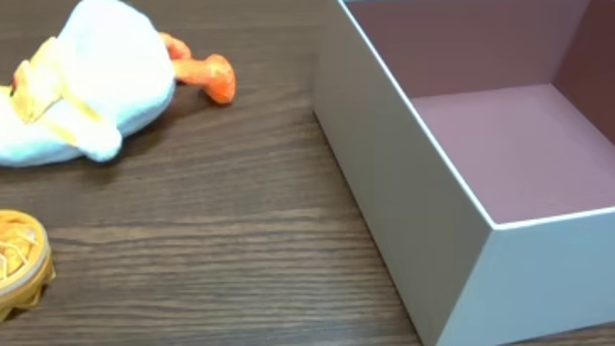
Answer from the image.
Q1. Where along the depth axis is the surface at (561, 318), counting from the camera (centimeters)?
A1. Roughly 25.6 cm.

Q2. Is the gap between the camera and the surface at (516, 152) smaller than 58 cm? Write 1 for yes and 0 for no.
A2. 1

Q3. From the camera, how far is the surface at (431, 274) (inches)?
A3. Maybe 9.4 in.

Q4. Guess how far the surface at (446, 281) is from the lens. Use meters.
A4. Its depth is about 0.226 m.

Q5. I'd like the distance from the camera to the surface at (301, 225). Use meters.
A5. I'd say 0.304 m.

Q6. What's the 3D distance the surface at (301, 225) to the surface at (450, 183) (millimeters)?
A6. 110 mm or so.

